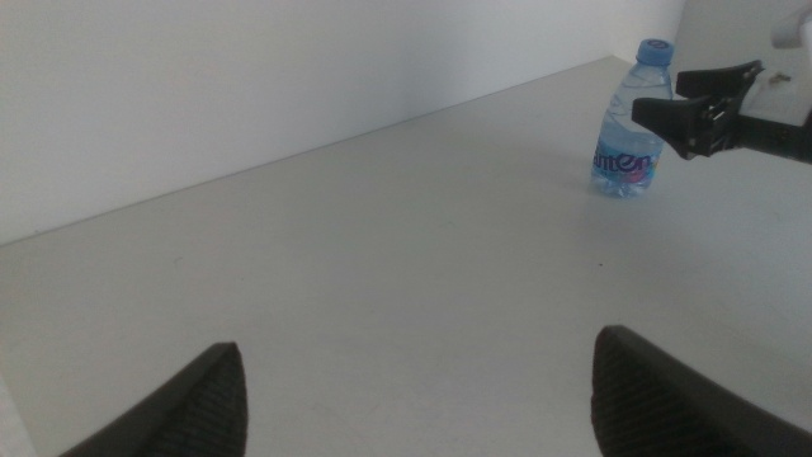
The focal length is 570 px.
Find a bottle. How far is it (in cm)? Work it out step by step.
Location: (631, 127)
Edges: (617, 195), (655, 40)
Apparent size = √((655 - 617)² + (195 - 40)²) = 160 px
Real size ≈ 16.4 cm
Distance from the camera = focal length × real size / apparent size = 570 × 16.4 / 160 = 58.4 cm
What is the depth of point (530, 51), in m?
0.82
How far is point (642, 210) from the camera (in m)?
0.62
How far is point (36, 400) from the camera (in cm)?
45.3
